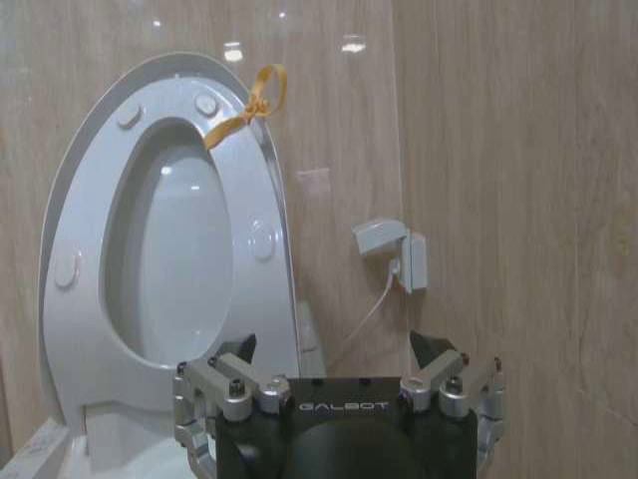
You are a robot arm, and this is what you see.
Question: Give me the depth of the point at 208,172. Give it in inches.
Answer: The distance between the lens and the point at 208,172 is 22.1 in.

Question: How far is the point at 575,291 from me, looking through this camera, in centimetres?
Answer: The z-distance from the camera to the point at 575,291 is 33.4 cm.

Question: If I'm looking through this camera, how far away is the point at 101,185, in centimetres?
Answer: The range from the camera to the point at 101,185 is 50.6 cm.

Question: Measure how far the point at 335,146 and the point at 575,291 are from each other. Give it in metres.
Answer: The point at 335,146 and the point at 575,291 sit about 0.573 m from each other.

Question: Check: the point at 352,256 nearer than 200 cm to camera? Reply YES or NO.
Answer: YES

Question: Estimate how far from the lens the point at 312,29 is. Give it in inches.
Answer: From the viewpoint of this photo, the point at 312,29 is 32.0 in away.

